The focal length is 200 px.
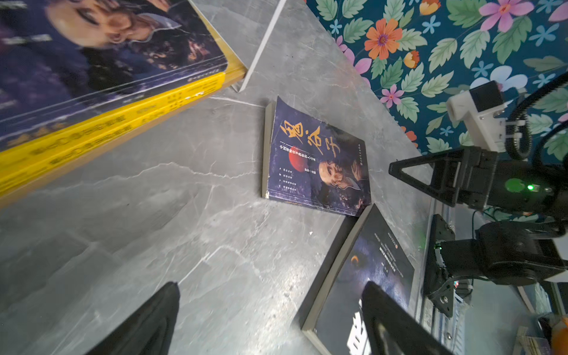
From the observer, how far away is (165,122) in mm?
230

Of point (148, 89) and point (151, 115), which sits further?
point (151, 115)

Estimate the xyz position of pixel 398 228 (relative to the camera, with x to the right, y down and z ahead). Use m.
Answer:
(0.227, 0.094, 0.410)

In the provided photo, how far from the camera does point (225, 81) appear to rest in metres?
0.251

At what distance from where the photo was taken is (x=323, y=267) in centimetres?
28.1

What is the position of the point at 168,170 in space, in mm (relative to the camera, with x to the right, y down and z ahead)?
(-129, -8, 214)

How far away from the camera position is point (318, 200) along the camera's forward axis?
0.980ft

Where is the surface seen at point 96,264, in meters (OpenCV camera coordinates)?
(-0.159, 0.069, 0.158)

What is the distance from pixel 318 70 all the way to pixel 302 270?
0.391 metres

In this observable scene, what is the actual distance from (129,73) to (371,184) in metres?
0.405

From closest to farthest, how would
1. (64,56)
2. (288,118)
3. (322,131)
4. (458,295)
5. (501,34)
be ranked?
(64,56) → (288,118) → (322,131) → (458,295) → (501,34)

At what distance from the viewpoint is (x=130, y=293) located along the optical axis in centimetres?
16.4

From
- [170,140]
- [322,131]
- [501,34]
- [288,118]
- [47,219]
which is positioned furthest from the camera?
[501,34]

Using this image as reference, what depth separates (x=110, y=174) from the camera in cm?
18.4

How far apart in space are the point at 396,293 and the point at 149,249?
350 mm

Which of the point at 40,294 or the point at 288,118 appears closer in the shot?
the point at 40,294

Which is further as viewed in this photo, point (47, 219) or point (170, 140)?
point (170, 140)

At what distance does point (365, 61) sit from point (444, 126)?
28.1cm

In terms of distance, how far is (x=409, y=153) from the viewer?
55.2cm

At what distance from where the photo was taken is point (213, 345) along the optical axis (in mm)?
184

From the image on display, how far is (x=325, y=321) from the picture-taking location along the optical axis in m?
0.232

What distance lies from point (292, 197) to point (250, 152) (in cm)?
8.4

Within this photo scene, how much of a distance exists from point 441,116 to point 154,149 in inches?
27.46
